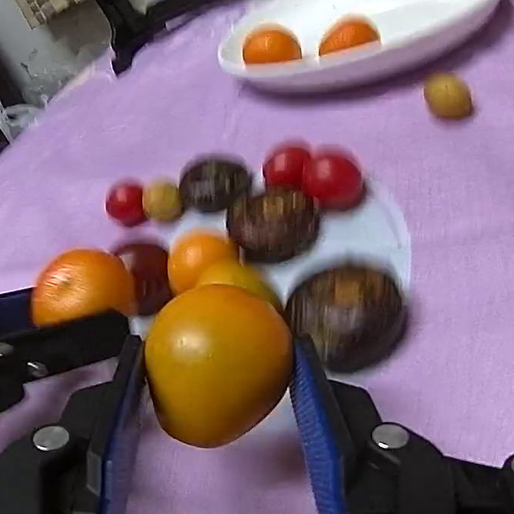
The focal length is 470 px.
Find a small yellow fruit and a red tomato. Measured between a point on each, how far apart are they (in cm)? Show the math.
Small yellow fruit: pixel (447, 94), depth ≈ 21.8 cm
Red tomato: pixel (333, 177), depth ≈ 21.0 cm
Difference in the image plane ≈ 8.1 cm
Depth difference = 21.8 - 21.0 = 0.8 cm
Straight-line distance = √(difference in the image plane² + depth difference²) = √(8.1² + 0.8²) = 8.1 cm
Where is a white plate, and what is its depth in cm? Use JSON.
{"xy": [426, 1], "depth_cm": 34.5}
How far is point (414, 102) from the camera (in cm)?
25.5
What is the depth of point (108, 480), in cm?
6.8
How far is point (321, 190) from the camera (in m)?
0.214
